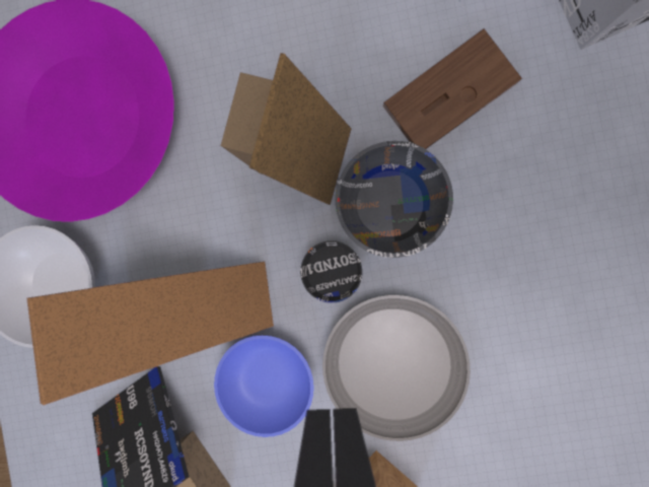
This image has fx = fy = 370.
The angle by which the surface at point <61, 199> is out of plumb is 64°.
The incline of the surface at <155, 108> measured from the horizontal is 25°.
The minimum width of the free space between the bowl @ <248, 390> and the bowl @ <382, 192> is 11.0 cm.
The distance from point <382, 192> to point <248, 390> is 22.9 cm.
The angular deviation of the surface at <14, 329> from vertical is 28°.
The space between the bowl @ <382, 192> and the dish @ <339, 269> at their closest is 1.1 cm.
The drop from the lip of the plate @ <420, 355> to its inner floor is 1.1 cm.
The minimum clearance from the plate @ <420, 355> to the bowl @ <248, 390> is 1.1 cm.
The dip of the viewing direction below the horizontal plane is 85°.
